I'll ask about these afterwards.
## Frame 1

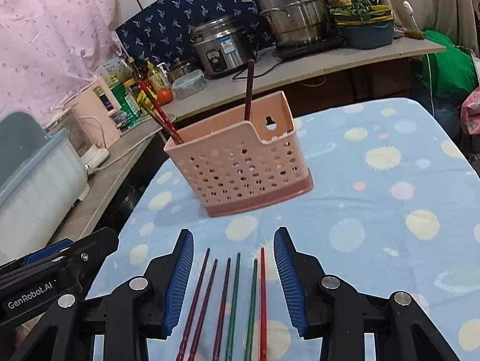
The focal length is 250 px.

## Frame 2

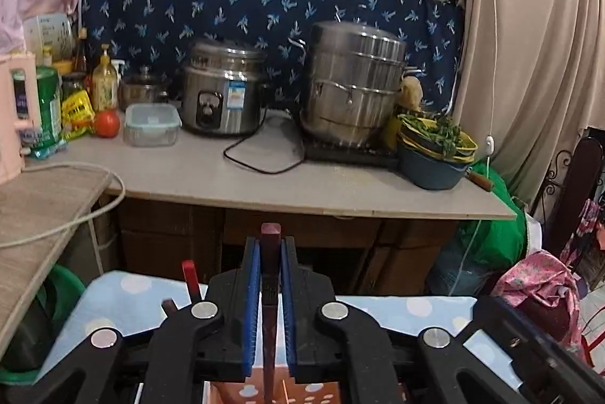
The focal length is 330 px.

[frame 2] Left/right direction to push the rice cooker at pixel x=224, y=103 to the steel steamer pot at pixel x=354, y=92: right.
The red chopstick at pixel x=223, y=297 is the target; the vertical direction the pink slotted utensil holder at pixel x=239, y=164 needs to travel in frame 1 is down.
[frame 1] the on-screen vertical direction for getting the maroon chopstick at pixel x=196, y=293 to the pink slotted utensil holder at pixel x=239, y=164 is up
